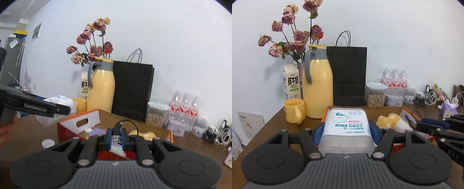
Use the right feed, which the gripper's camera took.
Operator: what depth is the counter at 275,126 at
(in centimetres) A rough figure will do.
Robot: About 36 centimetres.
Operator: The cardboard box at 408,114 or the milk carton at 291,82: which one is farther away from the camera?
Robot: The milk carton.
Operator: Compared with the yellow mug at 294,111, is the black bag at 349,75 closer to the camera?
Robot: No.
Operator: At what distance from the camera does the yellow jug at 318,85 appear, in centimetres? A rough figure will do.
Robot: About 42 centimetres.
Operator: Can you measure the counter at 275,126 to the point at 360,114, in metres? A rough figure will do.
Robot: About 0.39 metres.
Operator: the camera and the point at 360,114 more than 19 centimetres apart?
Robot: No.
